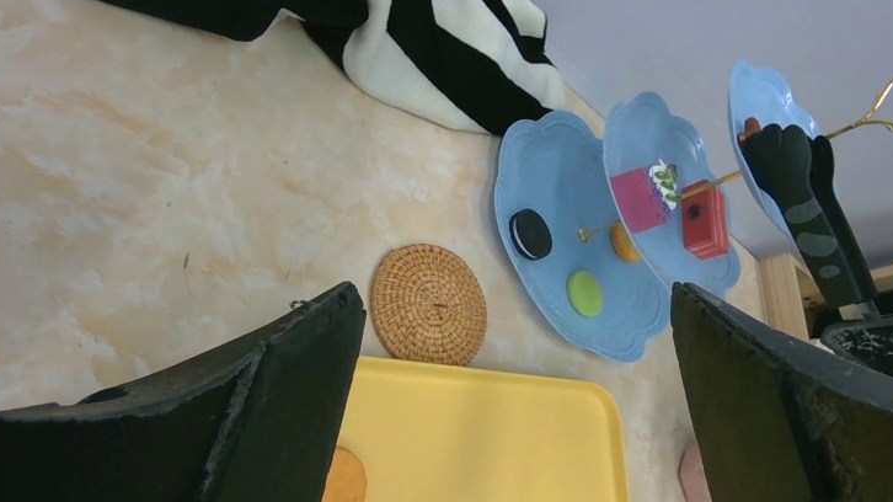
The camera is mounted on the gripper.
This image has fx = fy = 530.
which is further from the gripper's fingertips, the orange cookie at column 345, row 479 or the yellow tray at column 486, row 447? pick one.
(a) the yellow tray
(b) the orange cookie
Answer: a
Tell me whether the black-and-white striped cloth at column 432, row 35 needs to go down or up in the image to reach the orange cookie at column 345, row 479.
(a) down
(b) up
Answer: a
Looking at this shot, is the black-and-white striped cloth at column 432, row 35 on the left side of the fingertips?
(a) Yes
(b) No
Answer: a
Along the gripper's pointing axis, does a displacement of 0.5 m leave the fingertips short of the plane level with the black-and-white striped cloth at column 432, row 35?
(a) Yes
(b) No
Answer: b
